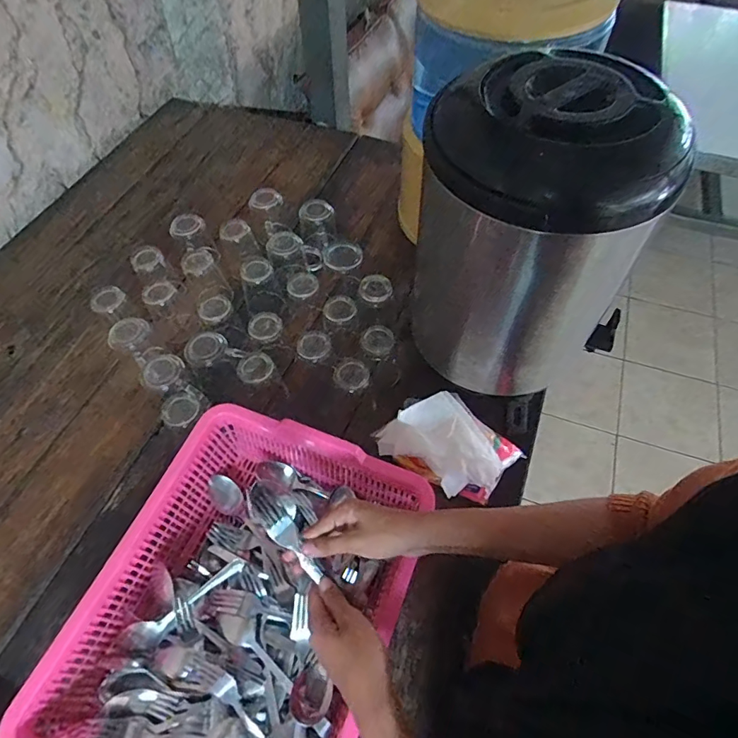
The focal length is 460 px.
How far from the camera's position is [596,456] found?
136.9cm

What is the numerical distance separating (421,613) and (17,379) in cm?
73.0

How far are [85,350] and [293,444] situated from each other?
1.421ft

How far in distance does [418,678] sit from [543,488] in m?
0.91

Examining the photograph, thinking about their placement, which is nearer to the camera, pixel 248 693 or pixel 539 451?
pixel 248 693

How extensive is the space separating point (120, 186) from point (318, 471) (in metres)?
0.82

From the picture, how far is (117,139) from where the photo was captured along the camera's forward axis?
1155 millimetres

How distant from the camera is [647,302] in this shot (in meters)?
1.64

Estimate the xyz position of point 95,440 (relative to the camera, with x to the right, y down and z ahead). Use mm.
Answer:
(-415, 109, 707)

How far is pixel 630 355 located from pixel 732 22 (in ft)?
4.60

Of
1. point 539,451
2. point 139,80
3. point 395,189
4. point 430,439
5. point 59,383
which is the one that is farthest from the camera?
point 539,451

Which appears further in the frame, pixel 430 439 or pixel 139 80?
pixel 139 80

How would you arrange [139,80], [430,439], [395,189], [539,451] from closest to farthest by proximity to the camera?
[430,439]
[395,189]
[139,80]
[539,451]

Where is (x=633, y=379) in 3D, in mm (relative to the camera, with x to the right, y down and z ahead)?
(859, 36, 1509)

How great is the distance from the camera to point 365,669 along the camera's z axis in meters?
0.36

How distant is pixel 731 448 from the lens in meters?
1.37

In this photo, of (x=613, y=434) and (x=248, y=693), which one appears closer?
(x=248, y=693)

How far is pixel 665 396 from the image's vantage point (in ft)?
4.83

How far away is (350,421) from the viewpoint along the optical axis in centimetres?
73.1

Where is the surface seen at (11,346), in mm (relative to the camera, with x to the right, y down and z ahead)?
(-622, -39, 809)

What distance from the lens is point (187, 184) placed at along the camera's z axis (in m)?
1.04

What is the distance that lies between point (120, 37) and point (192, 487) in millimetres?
1060

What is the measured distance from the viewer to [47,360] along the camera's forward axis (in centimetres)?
78.2
